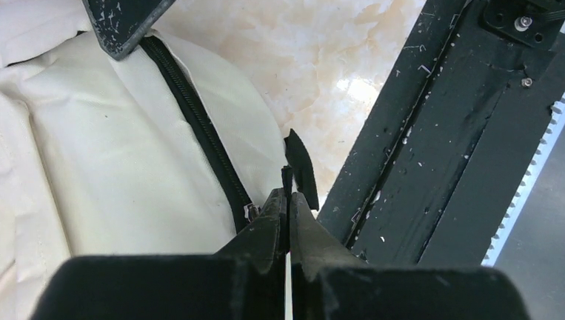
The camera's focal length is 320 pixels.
Question: Camera distance of the spot at pixel x=463, y=182?
Answer: 29.1 cm from the camera.

Question: Guess how far the black zipper seen at x=198, y=126 is from the lens.
Answer: 20.8 cm or so.

Question: Which one is deeper in the image, the spot at pixel x=258, y=241 or the spot at pixel x=403, y=154?
Answer: The spot at pixel x=403, y=154, by depth.

Question: how far the spot at pixel x=483, y=247 from the spot at pixel x=447, y=101
Answer: 13.9 cm

Question: What's the distance from my viewpoint to the spot at pixel x=291, y=47?
Answer: 29.6 cm, roughly.

Question: I want to know how far the spot at pixel x=447, y=101 is from the camera.
Answer: About 29.5 cm from the camera.

Question: What is the direct line distance between the black zipper seen at x=198, y=126 and the spot at pixel x=258, y=241?
Answer: Looks like 13.6 cm.

Question: How far is the spot at pixel x=532, y=221 from me, looking through this camera?
Answer: Around 29.4 cm.

